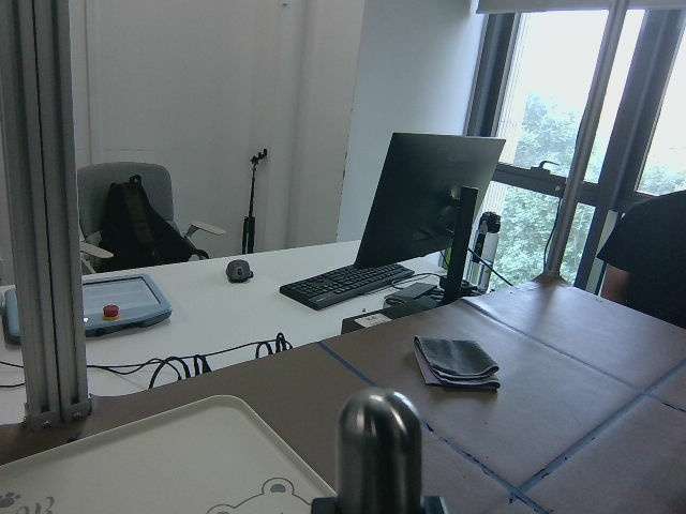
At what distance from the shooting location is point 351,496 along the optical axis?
0.428 feet

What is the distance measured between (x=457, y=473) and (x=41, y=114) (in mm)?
596

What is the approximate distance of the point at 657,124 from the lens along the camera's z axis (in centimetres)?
228.4

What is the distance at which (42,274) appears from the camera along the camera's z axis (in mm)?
526

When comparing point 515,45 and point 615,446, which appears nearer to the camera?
point 615,446

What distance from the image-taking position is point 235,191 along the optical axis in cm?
286.0

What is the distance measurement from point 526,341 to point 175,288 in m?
0.83

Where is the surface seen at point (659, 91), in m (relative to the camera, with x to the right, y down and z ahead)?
(1.432, -0.764, 2.248)

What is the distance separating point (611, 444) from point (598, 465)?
5.9cm

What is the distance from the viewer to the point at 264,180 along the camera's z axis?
2.83 meters

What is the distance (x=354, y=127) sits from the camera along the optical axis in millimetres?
2345

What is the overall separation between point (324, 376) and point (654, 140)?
2.25 m

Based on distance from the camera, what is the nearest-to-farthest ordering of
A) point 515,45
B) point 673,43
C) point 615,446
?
1. point 615,446
2. point 673,43
3. point 515,45

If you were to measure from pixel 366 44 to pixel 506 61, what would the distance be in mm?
991

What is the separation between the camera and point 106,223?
1954 mm

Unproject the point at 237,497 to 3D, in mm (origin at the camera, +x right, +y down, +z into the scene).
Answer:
(-111, 250, 523)

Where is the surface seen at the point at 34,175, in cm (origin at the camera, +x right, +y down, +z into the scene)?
(-30.6, -8.4, 49.3)

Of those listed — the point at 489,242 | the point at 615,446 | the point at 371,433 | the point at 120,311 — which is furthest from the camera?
the point at 489,242

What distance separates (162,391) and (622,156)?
2.39 meters

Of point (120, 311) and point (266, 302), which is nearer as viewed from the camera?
point (120, 311)

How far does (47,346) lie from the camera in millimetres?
552

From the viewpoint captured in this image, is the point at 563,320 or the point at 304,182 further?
the point at 304,182

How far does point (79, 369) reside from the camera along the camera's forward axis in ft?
1.91
